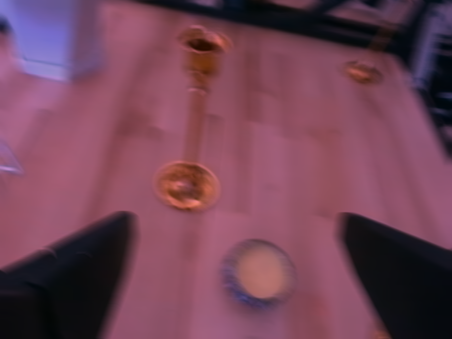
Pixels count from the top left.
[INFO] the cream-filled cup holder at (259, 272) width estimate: 6.0 centimetres
